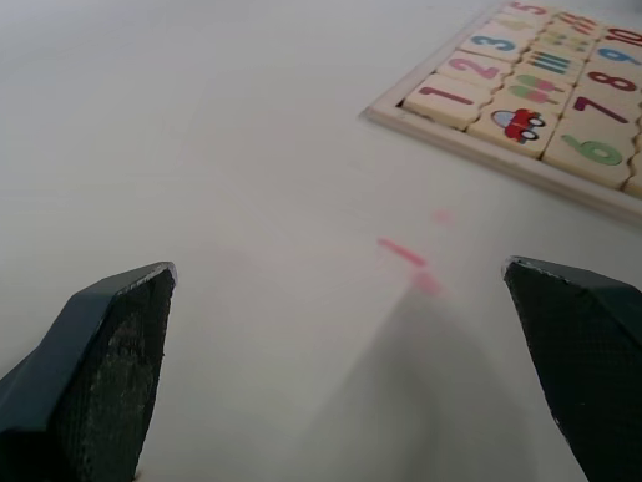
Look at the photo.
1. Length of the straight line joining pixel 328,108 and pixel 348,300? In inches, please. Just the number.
3.8
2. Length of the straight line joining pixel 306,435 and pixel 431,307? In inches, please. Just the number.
1.9
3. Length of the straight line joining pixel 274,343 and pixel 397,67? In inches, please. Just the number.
6.5
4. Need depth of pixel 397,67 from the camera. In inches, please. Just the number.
9.0
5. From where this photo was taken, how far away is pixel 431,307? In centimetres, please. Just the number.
12.8
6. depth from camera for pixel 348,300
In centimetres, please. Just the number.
12.6
